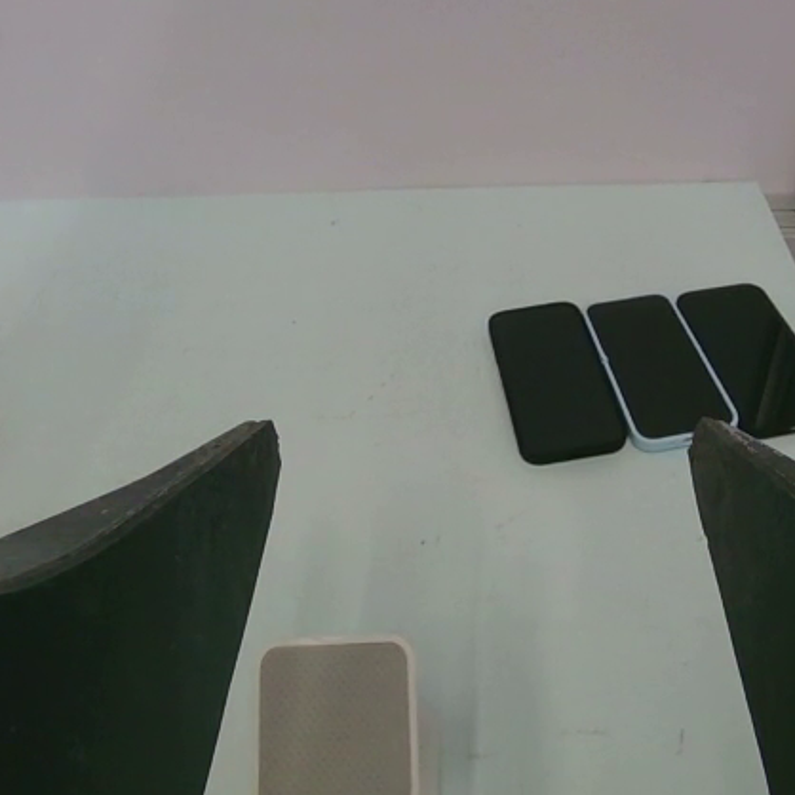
<question>Given the gripper's current pointing direction, how far ahead of the fingertips is the black phone @ [565, 415]?</question>
<answer>Estimated 8.4 in.</answer>
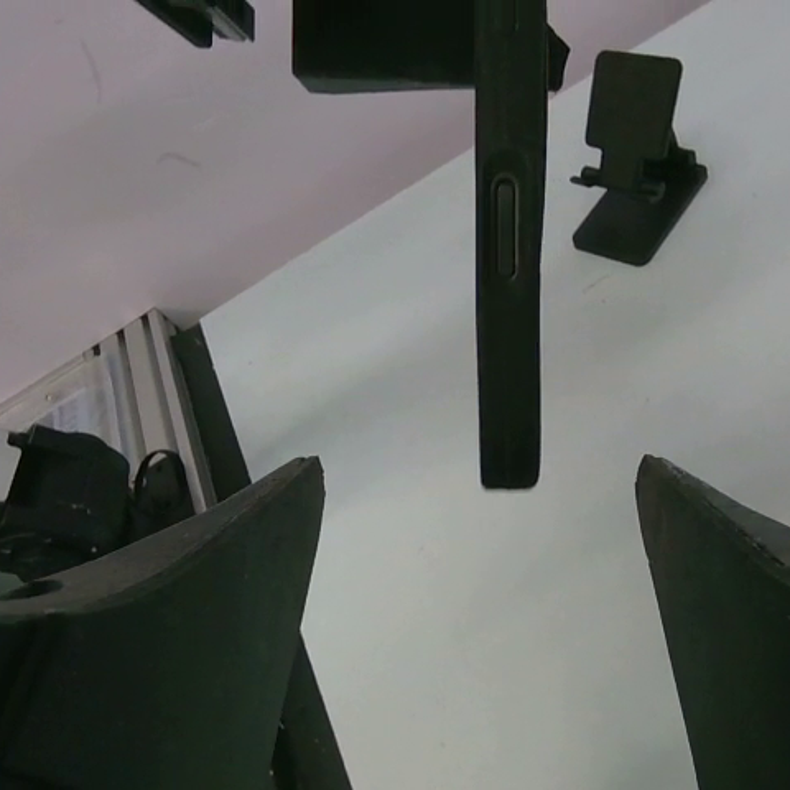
<question>Given the gripper's current pointing direction, how far ahead of the fingertips is the black phone @ [511, 25]?</question>
<answer>Estimated 1.4 in.</answer>
